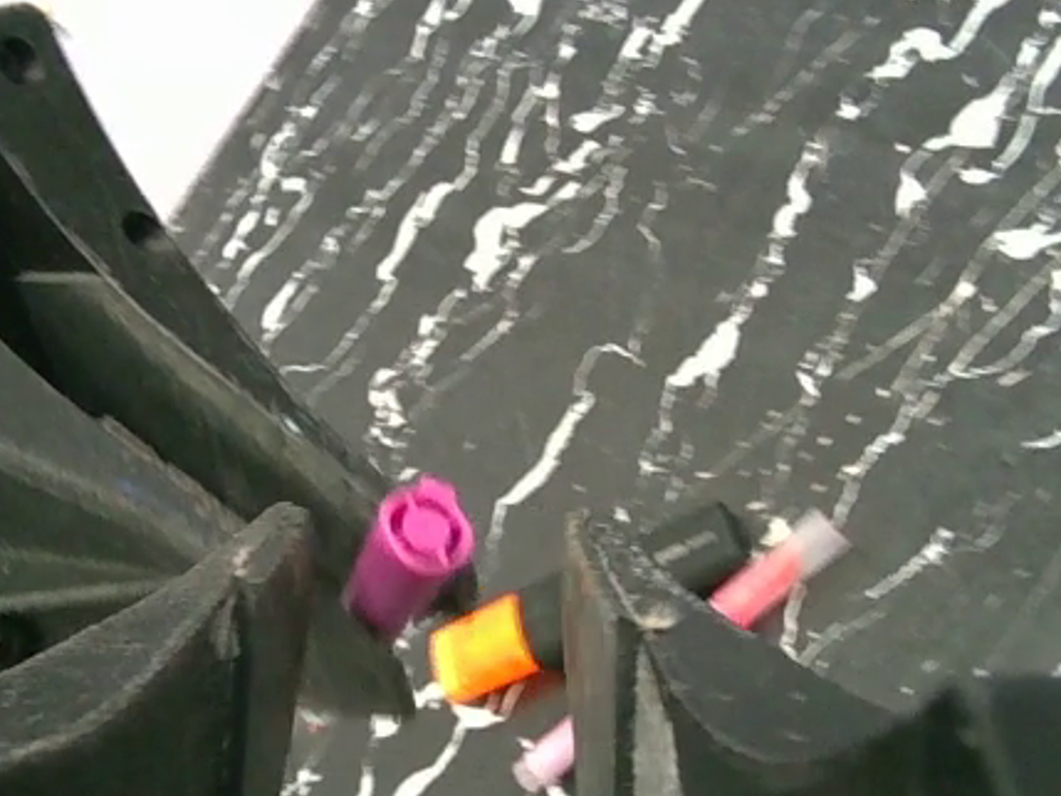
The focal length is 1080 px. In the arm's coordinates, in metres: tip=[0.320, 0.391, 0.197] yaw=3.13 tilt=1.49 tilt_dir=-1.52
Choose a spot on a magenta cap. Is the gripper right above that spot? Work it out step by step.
Magenta cap: at (416, 552)
Going straight down, the gripper lands at: (430, 530)
Gap right in the image ≈ 0.002 m
Gap up in the image ≈ -0.006 m
Image right, in the arm's axes = (cos(yaw), sin(yaw)) = (cos(3.13), sin(3.13)) = (-1.000, 0.012)
Image up, in the arm's axes = (-sin(yaw), cos(yaw)) = (-0.012, -1.000)
Move = gap right × image right + gap up × image up = 0.002 × (-1.000, 0.012) + (-0.006) × (-0.012, -1.000) = (-0.002, 0.006) m
Goal = tip + move = (0.320, 0.391) + (-0.002, 0.006) = (0.318, 0.397) m
Distance to move = √((-0.002)² + 0.006²) = 0.006 m
Lined up (within 0.02 m)? 0.006 < 0.02, so yes
